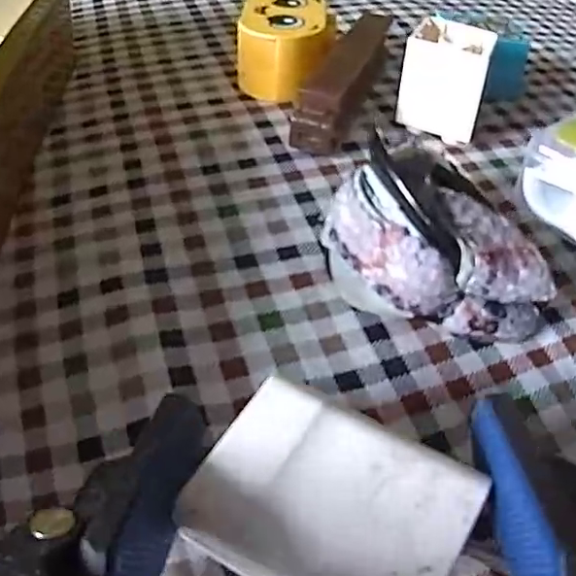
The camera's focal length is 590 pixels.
(1) is the small carton at x=447, y=58 thinner than 1.5 centimeters across
[A] No
[B] Yes
Solution: A
(2) So how far away from us is the small carton at x=447, y=58 in this picture?
[A] 91.2 centimeters
[B] 20.9 centimeters
[C] 43.7 centimeters
[D] 190.5 centimeters
Solution: B
(3) Nearer to camera: the checked cloth at x=160, y=255, or the brown bar at x=350, y=72?
[A] the checked cloth
[B] the brown bar
Solution: A
